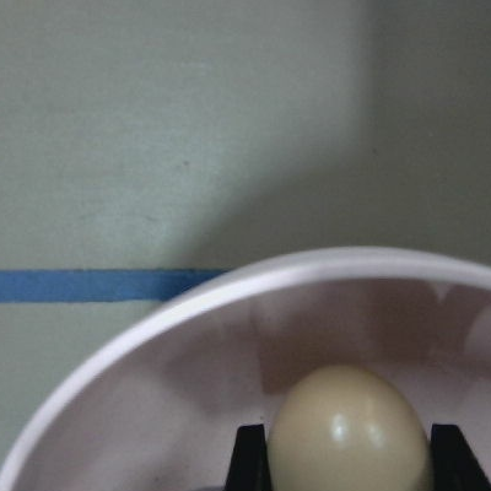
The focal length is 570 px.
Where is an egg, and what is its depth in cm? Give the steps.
Pixel: (346, 443)
Edges: (268, 457), (430, 457)
Span in pixels = 430 − 268 = 162 px
Physical span ≈ 3.9 cm
Distance from the camera = focal length × physical span ÷ span in pixels = 570 × 3.9 ÷ 162 = 13.7 cm
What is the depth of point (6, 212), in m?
0.159
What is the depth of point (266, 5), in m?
0.146
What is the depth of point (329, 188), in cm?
15.9
